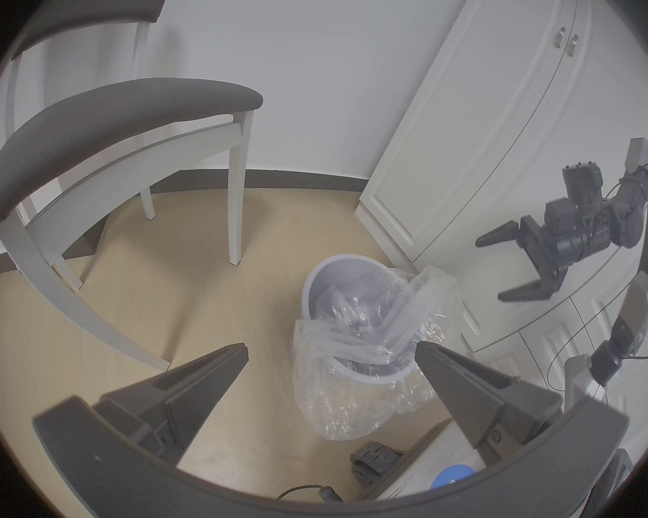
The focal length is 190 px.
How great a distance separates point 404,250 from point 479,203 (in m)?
0.33

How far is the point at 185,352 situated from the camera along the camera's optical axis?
13.18 inches

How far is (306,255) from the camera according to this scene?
0.65 m

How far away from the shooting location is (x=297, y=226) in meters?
0.72

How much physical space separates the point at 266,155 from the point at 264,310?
0.62m

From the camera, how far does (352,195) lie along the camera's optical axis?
3.474 ft

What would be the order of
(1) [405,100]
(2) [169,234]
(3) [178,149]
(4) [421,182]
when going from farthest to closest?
(1) [405,100]
(4) [421,182]
(2) [169,234]
(3) [178,149]

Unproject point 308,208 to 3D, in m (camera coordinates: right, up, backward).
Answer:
(-0.072, 0.228, -0.823)

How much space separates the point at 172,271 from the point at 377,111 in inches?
40.78

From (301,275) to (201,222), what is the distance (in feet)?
1.30

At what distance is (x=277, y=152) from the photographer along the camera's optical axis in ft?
2.32

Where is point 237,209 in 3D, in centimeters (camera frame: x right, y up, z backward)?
(-19.6, 11.0, -39.2)

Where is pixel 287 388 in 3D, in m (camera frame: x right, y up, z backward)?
(-0.085, -0.294, -0.369)

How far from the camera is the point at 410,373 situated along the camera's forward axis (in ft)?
0.75

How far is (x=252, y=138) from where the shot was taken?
61.6 cm

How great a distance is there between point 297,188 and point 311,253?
0.42 m

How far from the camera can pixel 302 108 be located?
0.59m

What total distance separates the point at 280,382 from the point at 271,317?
162 millimetres

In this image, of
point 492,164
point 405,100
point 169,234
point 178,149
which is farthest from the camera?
point 405,100

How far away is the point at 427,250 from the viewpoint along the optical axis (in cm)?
61.0

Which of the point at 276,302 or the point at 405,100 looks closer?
the point at 276,302

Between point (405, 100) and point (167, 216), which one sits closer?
point (167, 216)

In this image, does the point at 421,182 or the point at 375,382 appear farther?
the point at 421,182
